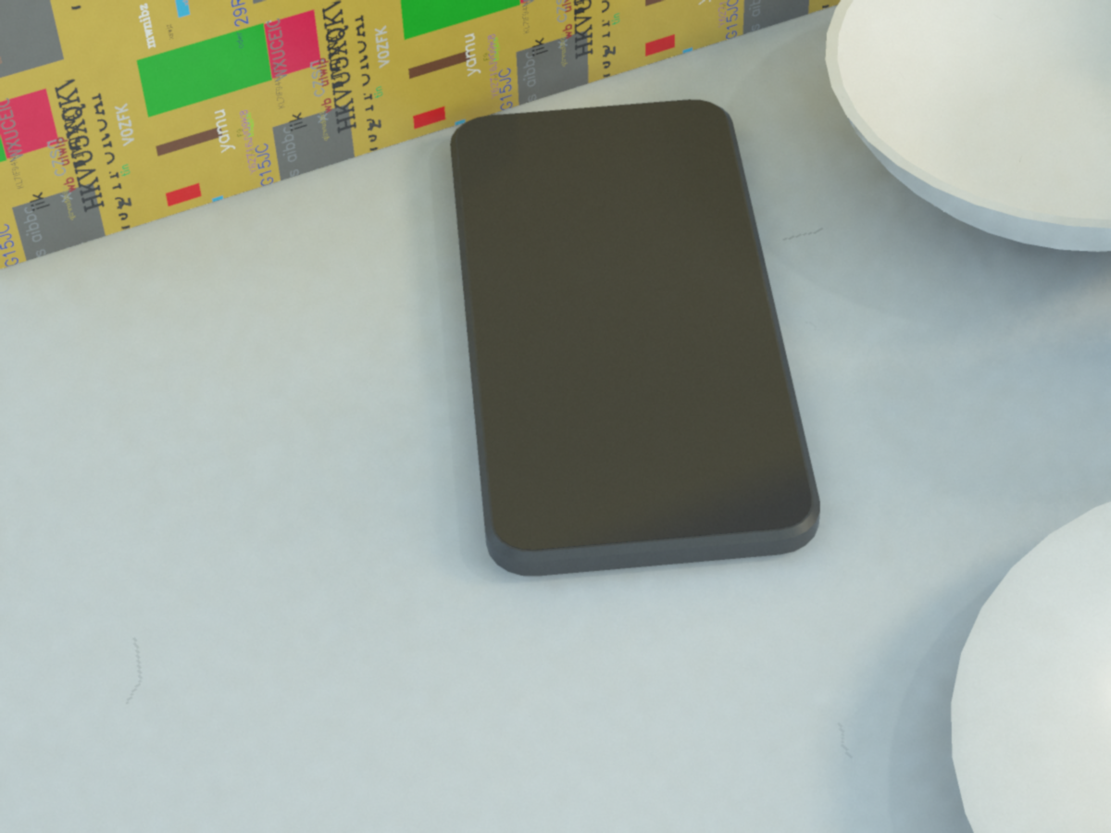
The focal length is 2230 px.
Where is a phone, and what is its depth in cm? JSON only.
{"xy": [624, 343], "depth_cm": 52.7}
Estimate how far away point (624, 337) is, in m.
0.529
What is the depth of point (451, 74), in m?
0.585
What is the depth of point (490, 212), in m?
0.561
